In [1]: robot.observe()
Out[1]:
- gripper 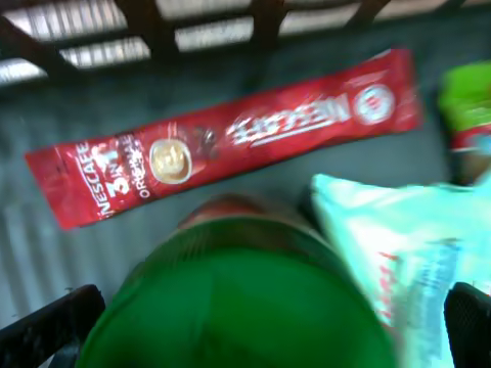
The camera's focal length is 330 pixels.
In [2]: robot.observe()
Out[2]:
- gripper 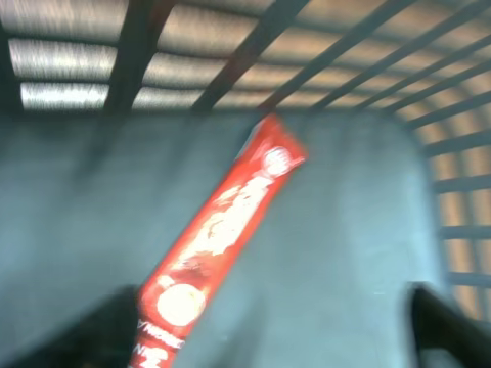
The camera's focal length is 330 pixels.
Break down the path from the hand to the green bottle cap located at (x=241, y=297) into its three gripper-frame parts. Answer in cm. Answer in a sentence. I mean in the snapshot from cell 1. Reaching the green bottle cap located at (x=241, y=297) means the fingers travel 0.6 cm left, 2.8 cm up and 2.6 cm back.
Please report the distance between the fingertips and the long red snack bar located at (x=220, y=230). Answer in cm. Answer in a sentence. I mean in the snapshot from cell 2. The Euclidean distance from the gripper fingertips to the long red snack bar located at (x=220, y=230) is 8.4 cm.
